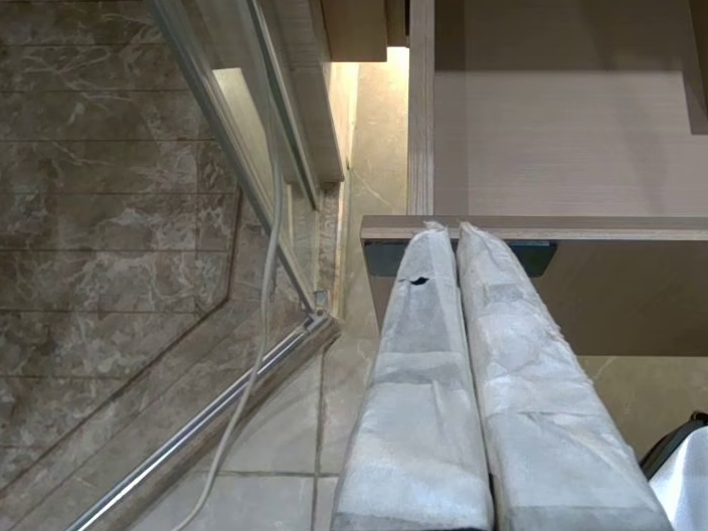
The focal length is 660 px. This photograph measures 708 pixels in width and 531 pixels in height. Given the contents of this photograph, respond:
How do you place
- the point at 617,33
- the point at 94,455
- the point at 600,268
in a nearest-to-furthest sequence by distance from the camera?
1. the point at 600,268
2. the point at 617,33
3. the point at 94,455

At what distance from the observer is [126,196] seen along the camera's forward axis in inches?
34.15

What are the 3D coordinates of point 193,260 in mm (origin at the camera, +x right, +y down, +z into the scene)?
(-198, -4, 827)

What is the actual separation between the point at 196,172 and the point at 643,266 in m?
0.648

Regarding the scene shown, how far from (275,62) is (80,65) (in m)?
0.500

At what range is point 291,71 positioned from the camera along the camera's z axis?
617 millimetres

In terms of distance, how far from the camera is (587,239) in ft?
1.101

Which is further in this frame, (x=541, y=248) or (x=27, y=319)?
(x=27, y=319)

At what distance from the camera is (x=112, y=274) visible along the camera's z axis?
82.2cm

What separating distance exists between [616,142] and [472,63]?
0.150 m

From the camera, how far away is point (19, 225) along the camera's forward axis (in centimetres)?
85.7

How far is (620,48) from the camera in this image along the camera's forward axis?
1.986 feet

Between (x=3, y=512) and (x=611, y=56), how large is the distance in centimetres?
77.2

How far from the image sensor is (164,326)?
792mm

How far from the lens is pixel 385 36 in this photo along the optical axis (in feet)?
2.140

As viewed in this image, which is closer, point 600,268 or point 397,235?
point 397,235

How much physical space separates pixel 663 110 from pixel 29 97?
0.807 meters

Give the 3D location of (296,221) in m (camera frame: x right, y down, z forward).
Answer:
(-0.064, -0.047, 0.733)

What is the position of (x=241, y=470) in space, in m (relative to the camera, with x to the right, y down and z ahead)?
(-0.125, 0.228, 0.737)

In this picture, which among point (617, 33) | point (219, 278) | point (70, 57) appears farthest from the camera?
point (70, 57)

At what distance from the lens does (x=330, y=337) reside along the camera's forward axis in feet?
2.569

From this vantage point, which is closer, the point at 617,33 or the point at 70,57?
the point at 617,33

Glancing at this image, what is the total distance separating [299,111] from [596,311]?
15.05 inches
